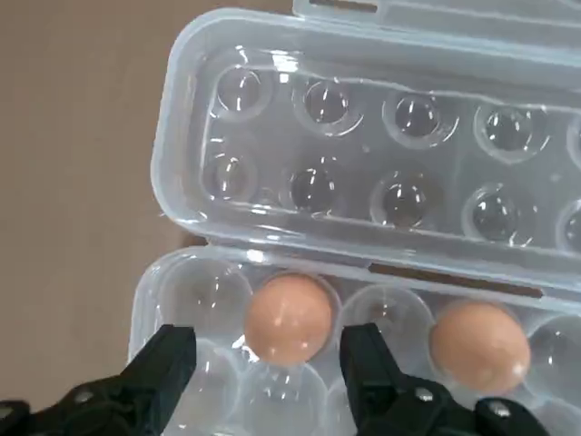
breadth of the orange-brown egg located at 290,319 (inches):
2
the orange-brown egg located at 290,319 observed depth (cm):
16
